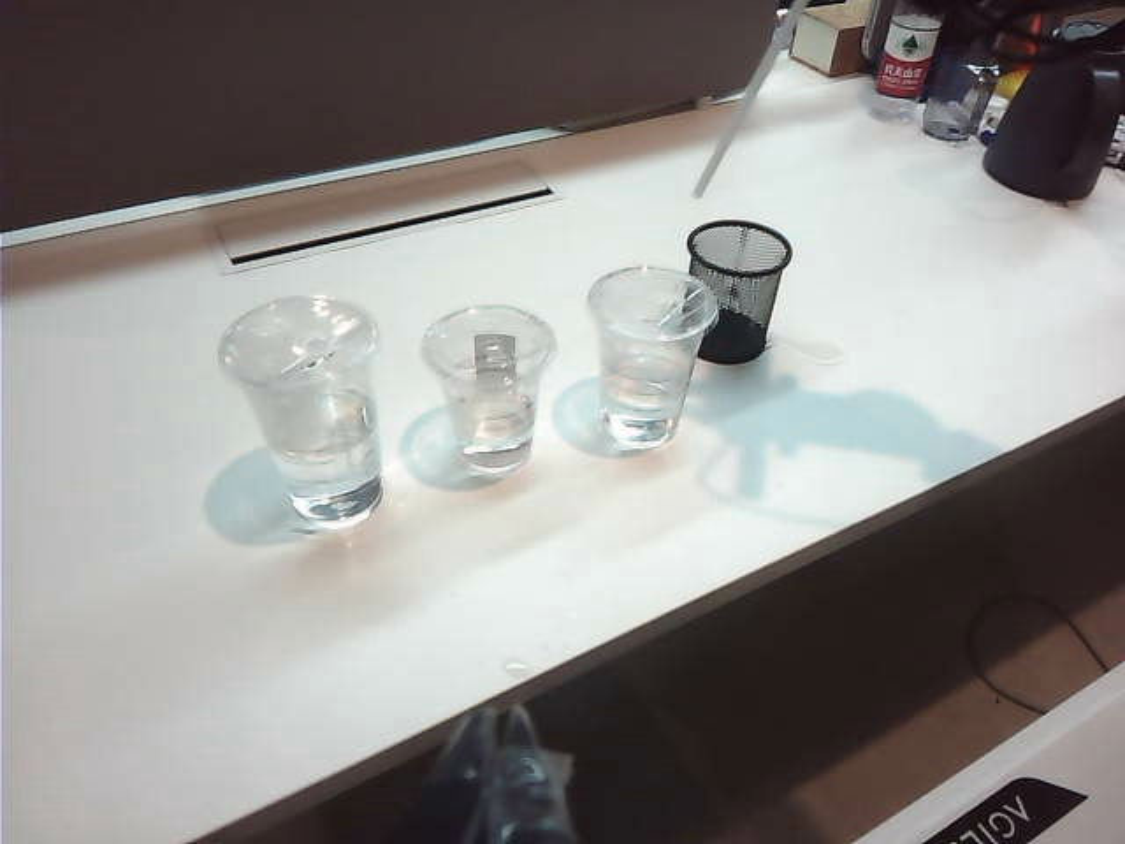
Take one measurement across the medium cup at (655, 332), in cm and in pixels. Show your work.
True span ≈ 13.9 cm
Edge pixels: (647, 267), (670, 438)
Span in the image = √((670 − 647)² + (438 − 267)²) = 173 px
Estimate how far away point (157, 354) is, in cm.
72.3
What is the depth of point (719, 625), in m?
1.304
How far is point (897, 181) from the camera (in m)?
1.024
